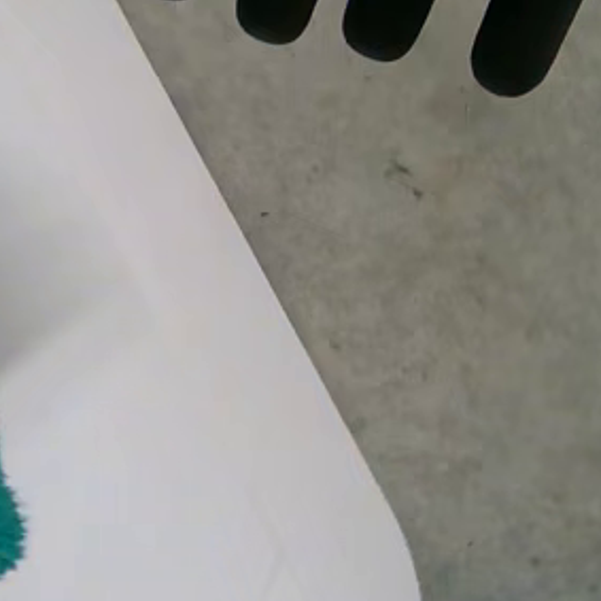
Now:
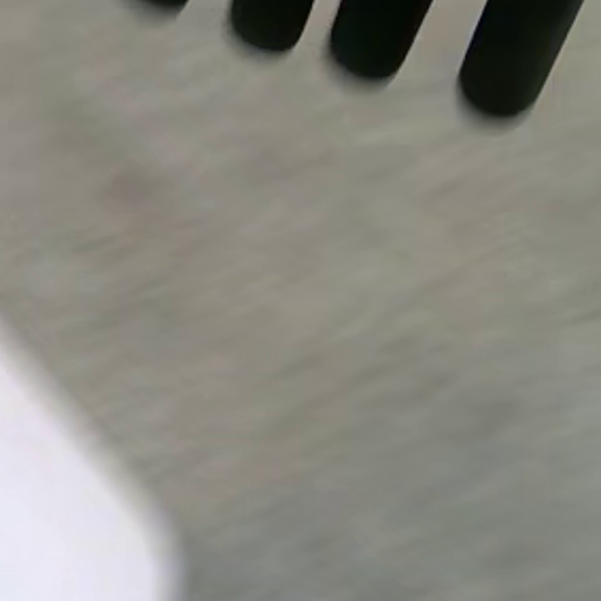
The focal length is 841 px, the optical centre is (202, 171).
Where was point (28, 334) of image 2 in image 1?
[282, 270]
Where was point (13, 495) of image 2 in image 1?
[267, 455]
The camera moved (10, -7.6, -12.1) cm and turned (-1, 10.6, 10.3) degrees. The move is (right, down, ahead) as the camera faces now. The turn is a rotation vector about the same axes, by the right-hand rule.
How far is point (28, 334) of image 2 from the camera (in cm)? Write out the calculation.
In image 1: (282, 270)
Lens distortion: small
With the camera's turn undone = (282, 270) rotated by (1, -10.6, -10.3) degrees = (142, 253)
Parallax in x = 142 - 28 = 114 px
Pixels from centre = 142 - 202 = -60 px
Depth = (focal length · move right - pixels from centre · move ahead) / parallax = (841 · 10 - (-60) · (-12.1)) / 114 = (8410 - 726) / 114 = 7684 / 114 = 67.4 cm
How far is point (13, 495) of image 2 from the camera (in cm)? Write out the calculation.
In image 1: (267, 455)
Lens distortion: small
With the camera's turn undone = (267, 455) rotated by (1, -10.6, -10.3) degrees = (160, 436)
Parallax in x = 160 - 13 = 147 px
Pixels from centre = 160 - 202 = -42 px
Depth = (focal length · move right - pixels from centre · move ahead) / parallax = (841 · 10 - (-42) · (-12.1)) / 147 = (8410 - 508.2) / 147 = 7901.8 / 147 = 53.8 cm
